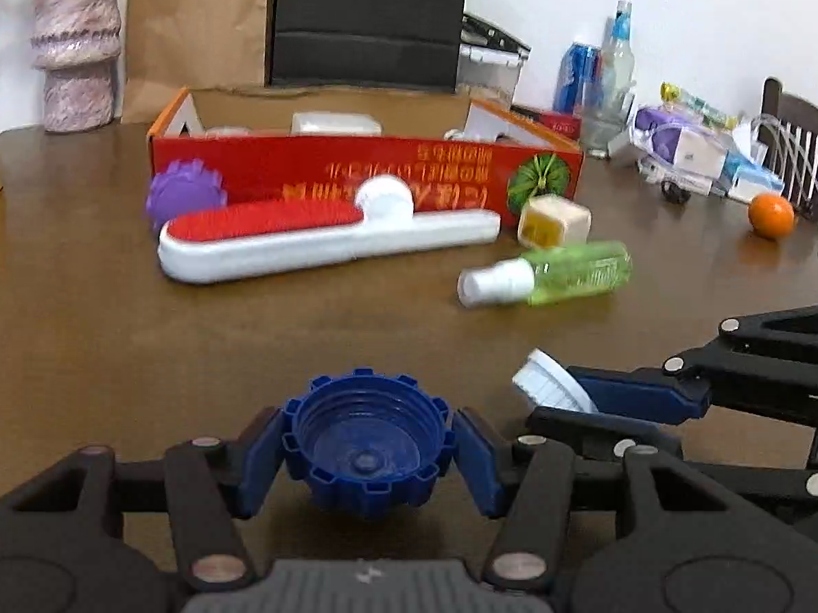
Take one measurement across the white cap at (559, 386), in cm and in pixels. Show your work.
Real span ≈ 1.7 cm
Edge pixels: (540, 406), (571, 375)
Apparent span = √((571 - 540)² + (406 - 375)²) = 44 px
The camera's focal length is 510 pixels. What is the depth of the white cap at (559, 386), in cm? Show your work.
Distance = focal length × real span / apparent span = 510 × 1.7 / 44 = 19.7 cm
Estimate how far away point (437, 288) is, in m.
0.31
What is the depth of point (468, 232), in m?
0.35
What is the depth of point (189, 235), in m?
0.27
